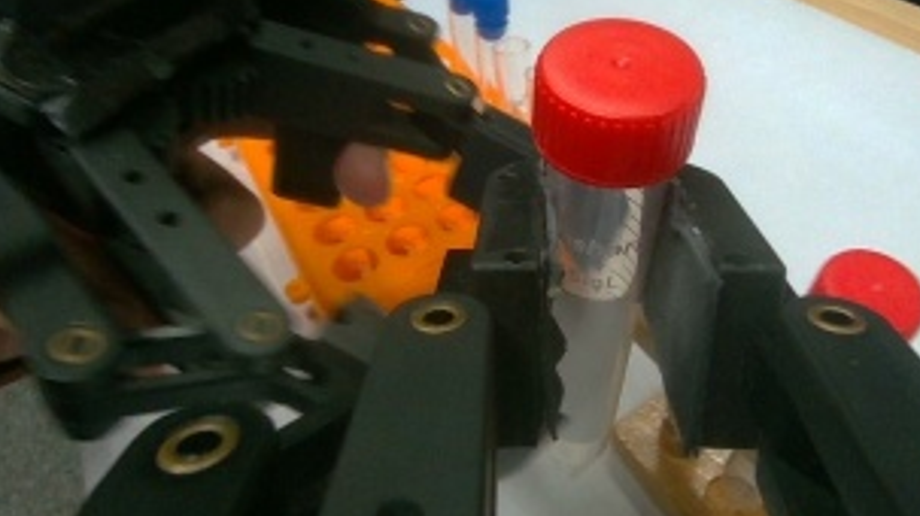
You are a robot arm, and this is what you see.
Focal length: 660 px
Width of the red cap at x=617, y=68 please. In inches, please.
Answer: 0.7 inches
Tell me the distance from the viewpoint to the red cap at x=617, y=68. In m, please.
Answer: 0.069 meters
